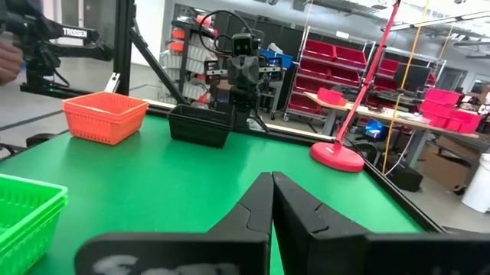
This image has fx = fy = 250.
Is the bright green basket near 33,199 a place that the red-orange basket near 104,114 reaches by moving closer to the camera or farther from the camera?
closer
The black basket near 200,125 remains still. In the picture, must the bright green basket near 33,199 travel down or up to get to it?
up
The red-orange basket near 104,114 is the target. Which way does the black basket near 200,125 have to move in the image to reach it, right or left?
left
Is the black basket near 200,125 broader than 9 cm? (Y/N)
Y
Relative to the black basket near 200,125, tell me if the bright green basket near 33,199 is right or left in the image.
left
